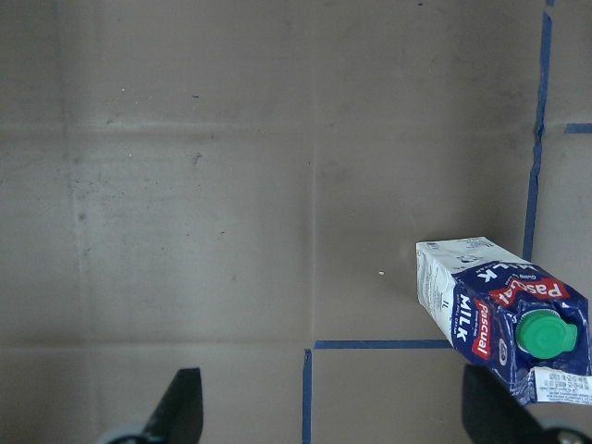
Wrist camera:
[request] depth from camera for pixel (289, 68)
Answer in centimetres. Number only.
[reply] 43.2
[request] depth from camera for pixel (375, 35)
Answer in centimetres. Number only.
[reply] 42.7
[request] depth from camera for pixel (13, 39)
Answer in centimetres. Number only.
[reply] 42.4
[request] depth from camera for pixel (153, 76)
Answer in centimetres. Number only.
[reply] 43.2
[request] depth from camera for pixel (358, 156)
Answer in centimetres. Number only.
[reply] 44.9
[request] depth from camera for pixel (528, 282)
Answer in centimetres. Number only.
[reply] 31.2
